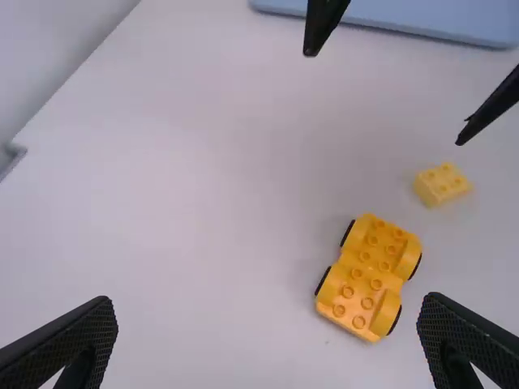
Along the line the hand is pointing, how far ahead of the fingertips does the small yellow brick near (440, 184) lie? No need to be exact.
Approximately 19 centimetres.
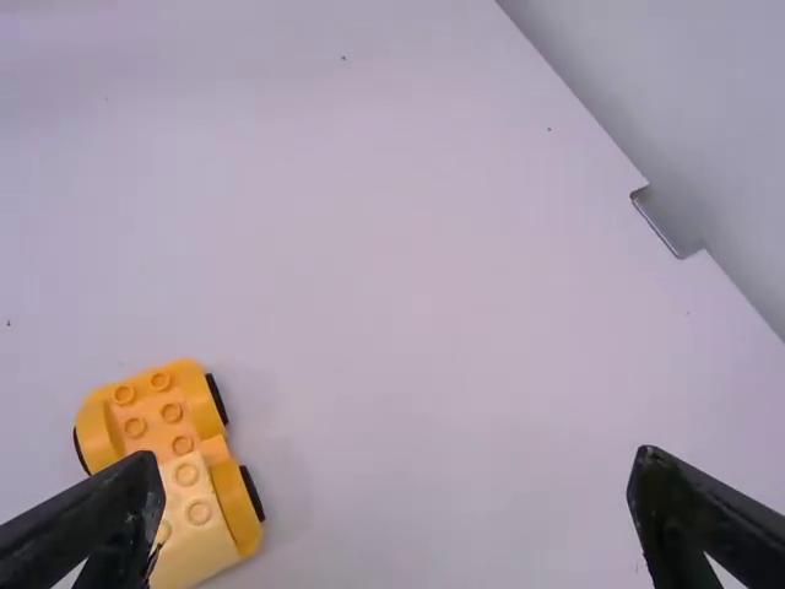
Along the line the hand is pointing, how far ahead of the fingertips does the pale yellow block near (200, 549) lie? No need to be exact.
Approximately 6 centimetres.
